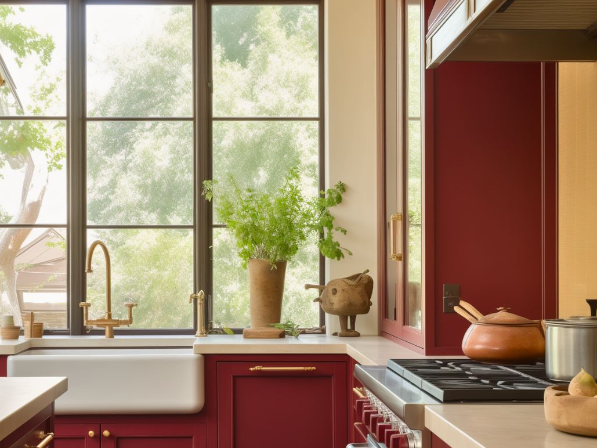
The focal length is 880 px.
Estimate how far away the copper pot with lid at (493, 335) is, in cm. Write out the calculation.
Endpoints: (454, 309), (544, 326)
Physical span ≈ 24.3 cm
Span in the image = sqrt((544 - 454)^2 + (326 - 309)^2) = 92 px
Depth = focal length * physical span / span in the image = 880 * 24.3 / 92 = 232.4 cm
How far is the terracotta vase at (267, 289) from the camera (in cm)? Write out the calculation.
Endpoints: (266, 259), (259, 328)
Physical span ≈ 32.0 cm
Span in the image = sqrt((266 - 259)^2 + (328 - 259)^2) = 69 px
Depth = focal length * physical span / span in the image = 880 * 32.0 / 69 = 408.1 cm
